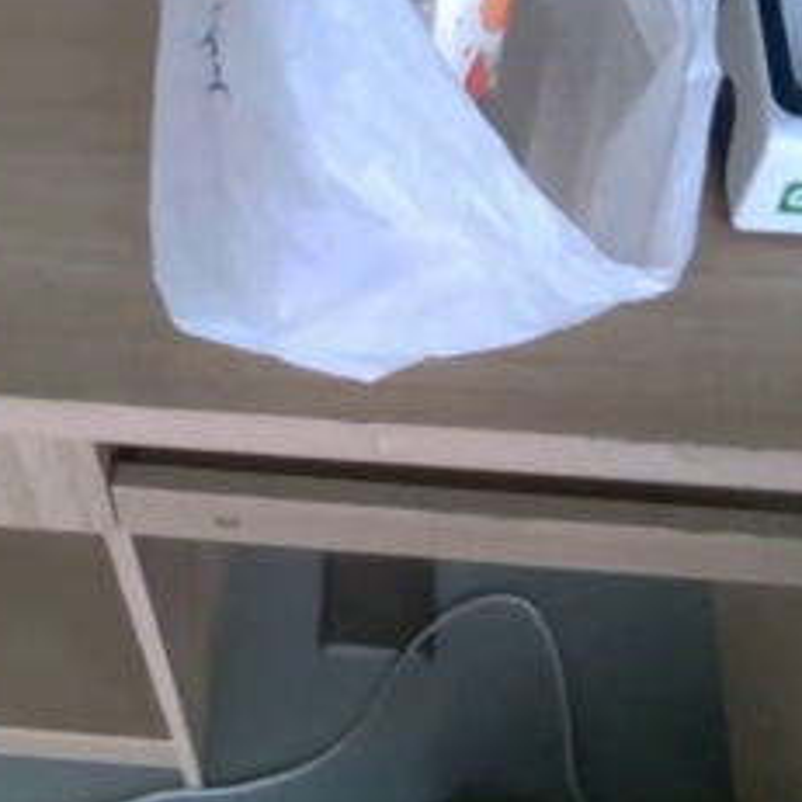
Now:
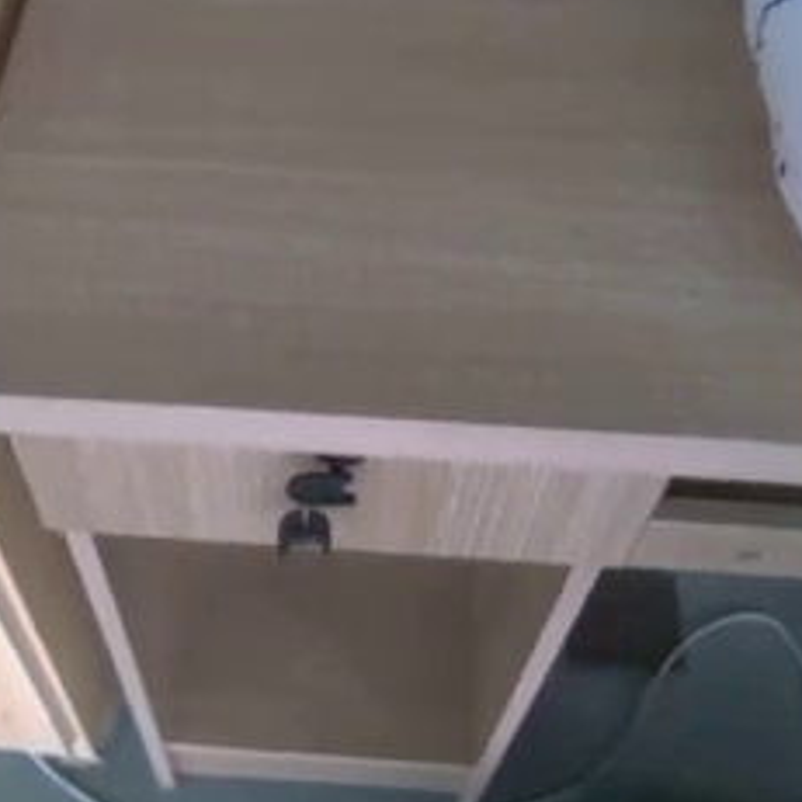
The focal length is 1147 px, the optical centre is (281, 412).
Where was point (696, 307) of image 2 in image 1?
[92, 270]
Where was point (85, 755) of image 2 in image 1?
out of view
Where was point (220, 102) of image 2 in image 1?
out of view
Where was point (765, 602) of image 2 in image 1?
[526, 585]
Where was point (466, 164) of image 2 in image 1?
out of view
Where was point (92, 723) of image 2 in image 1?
out of view
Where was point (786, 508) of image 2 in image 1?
[245, 473]
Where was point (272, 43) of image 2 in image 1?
out of view
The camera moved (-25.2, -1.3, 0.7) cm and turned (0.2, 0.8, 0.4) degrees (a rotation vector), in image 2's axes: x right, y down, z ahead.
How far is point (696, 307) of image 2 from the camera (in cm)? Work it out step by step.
Same point in image 1: (92, 270)
Lens distortion: small
Corrected for the turn = (92, 270) rotated by (-0.2, -0.8, -0.4) degrees = (75, 275)
Parallax in x = 75 - 696 = -621 px
Pixels from centre = 75 - 281 = -206 px
Depth = (focal length * move right - pixels from centre * move ahead) / parallax = (1147 * (-25.2) - (-206) * 0.7) / (-621) = (-28904.4 - (-144.2)) / (-621) = -28760.2 / (-621) = 46.3 cm
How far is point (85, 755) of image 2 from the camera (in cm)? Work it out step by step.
Same point in image 1: out of view, so can't triangulate
Depth by eye ≈ 99.6 cm
